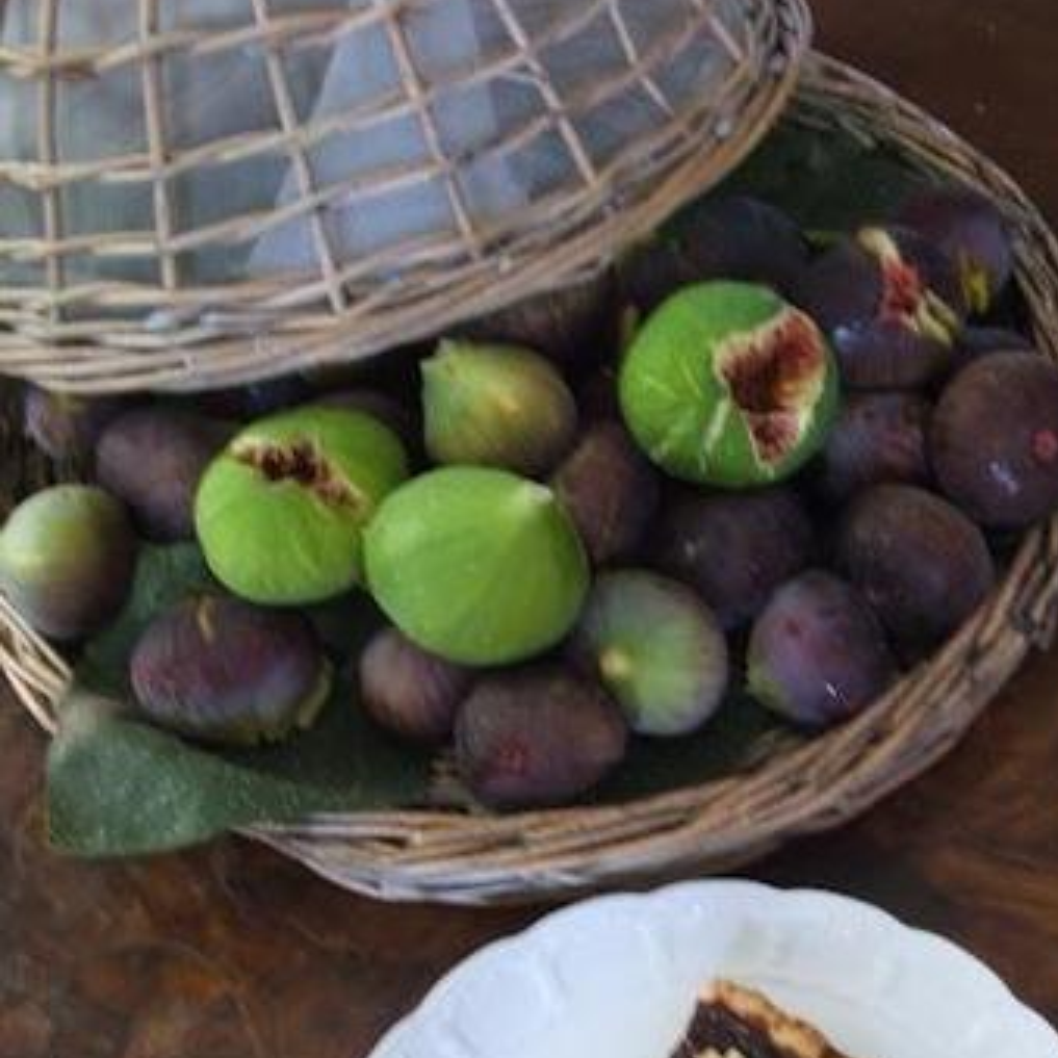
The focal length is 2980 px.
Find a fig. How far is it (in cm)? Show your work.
Location: (475, 566)
Endpoints: (369, 529), (582, 600)
Apparent size = sqrt((582 - 369)^2 + (600 - 529)^2) = 225 px
True size: about 5.5 cm
Depth = focal length * true size / apparent size = 2980 * 5.5 / 225 = 72.8 cm
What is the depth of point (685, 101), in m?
0.76
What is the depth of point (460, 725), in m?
0.75
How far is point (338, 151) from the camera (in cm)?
71.9
